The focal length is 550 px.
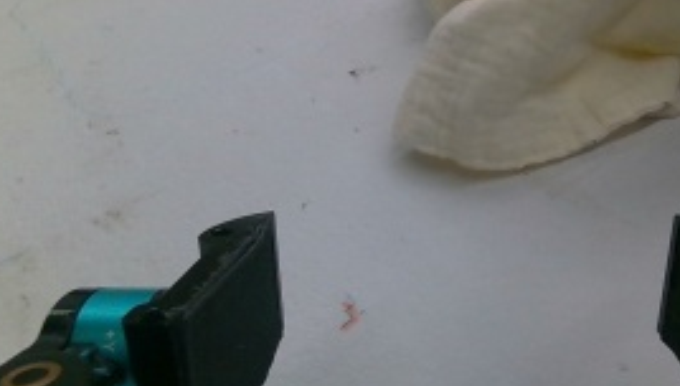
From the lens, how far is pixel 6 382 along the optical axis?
0.07m

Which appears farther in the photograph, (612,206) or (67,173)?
(67,173)

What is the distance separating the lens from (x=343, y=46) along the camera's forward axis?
0.969ft

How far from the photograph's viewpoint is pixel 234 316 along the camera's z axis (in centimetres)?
8.5

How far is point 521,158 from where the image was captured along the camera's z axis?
21.6cm

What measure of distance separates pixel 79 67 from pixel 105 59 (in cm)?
1.3

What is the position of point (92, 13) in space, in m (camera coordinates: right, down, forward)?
(-0.143, -0.105, 0.353)

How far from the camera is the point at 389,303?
0.599 ft

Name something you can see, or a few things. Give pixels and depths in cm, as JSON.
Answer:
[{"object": "cloth", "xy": [592, 57], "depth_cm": 22.3}]

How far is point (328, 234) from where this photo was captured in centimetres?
20.7

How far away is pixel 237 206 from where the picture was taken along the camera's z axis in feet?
0.73

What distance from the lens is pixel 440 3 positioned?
27.0cm

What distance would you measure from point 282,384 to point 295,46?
0.19 metres

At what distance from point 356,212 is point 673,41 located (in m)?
0.15

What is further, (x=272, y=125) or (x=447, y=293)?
(x=272, y=125)

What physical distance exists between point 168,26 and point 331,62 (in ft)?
0.35

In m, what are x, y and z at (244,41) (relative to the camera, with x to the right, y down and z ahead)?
(-0.049, -0.081, 0.311)

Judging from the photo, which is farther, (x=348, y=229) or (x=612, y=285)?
(x=348, y=229)
